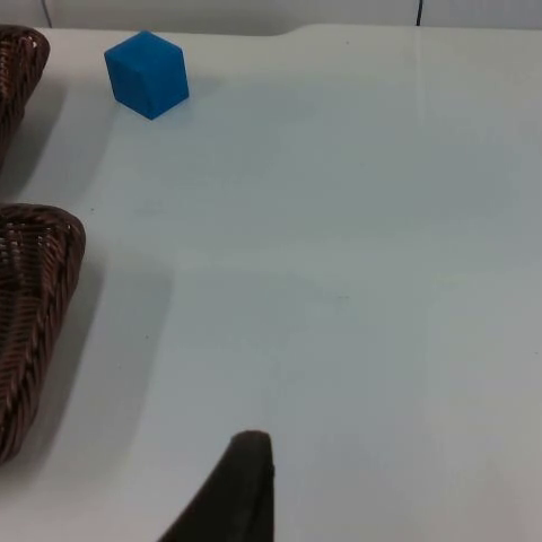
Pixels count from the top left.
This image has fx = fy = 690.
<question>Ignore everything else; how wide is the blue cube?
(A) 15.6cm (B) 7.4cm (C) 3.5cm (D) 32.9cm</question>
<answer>(B)</answer>
